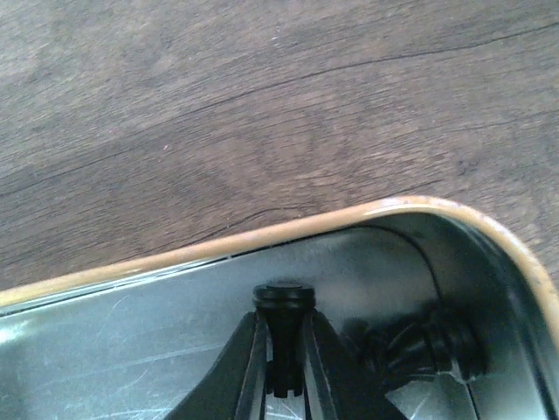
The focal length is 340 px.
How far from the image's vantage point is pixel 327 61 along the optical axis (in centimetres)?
11.6

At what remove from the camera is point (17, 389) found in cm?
10.9

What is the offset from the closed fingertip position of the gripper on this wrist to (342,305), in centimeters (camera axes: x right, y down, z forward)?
(1.8, -0.6, 0.6)

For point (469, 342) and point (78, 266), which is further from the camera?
point (78, 266)

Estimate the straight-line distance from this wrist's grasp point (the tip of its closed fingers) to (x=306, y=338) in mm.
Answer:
19

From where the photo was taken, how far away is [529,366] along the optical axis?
83 millimetres

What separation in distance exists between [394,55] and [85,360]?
0.467ft

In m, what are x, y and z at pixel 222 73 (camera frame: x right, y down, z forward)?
(-0.020, -0.048, 0.120)

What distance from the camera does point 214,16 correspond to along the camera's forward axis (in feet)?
0.406

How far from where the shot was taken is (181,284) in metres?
0.110

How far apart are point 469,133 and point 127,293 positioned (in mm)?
122

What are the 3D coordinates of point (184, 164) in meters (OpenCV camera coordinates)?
(-0.032, -0.015, 0.117)

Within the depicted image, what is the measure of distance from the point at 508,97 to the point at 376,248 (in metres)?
0.065

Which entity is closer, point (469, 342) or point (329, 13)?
point (469, 342)

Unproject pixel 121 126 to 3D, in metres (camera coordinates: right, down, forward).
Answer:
(-0.056, -0.030, 0.122)

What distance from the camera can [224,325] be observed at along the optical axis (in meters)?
0.105

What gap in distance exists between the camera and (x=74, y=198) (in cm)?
12.0

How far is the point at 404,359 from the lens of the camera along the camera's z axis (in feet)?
0.301

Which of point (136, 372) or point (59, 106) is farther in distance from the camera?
point (59, 106)

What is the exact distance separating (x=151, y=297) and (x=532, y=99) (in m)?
0.137

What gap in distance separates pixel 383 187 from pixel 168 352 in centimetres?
8.5

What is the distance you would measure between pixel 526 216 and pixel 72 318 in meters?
0.148

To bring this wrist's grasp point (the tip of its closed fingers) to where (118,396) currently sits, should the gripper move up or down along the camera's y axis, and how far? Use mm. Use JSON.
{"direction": "down", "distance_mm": 24}

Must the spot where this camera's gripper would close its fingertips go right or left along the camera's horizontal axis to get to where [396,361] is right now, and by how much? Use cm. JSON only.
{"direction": "right", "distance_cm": 3.1}

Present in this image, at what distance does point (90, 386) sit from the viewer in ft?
0.351
